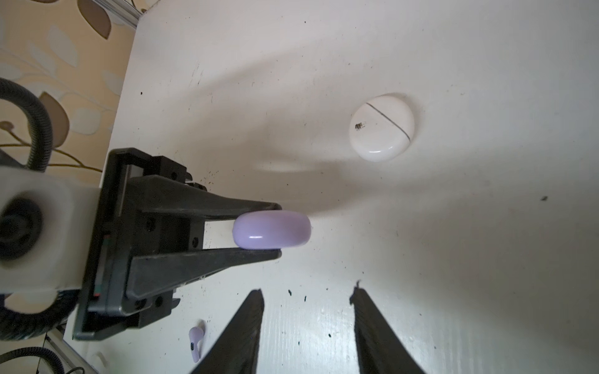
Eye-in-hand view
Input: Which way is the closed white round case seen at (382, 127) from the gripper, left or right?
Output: right
